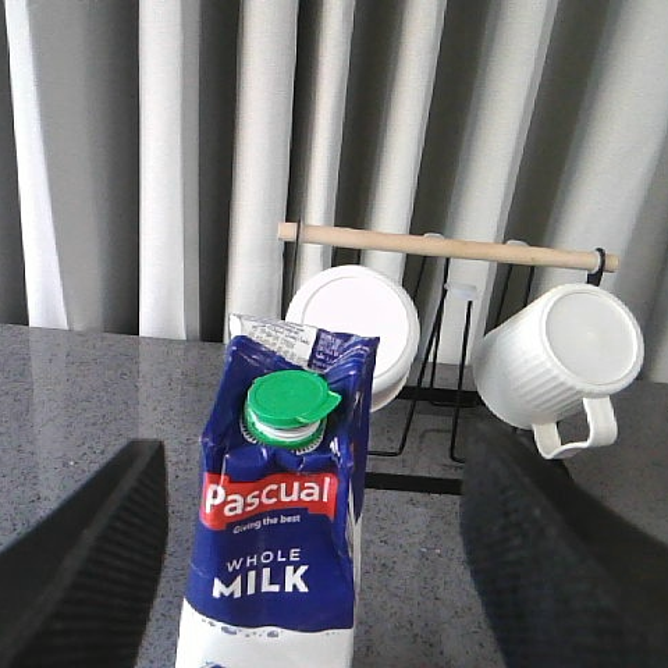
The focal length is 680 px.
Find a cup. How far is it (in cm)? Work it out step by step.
Pixel: (571, 348)
Edges: (524, 309), (614, 438)
Size in pixels = sqrt((614 - 524)^2 + (438 - 309)^2) = 157 px
Real size ≈ 9.6 cm
Distance = focal length * real size / size in pixels = 680 * 9.6 / 157 = 41.6 cm
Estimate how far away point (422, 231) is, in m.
0.67
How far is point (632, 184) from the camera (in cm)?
61.2
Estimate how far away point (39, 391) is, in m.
0.57
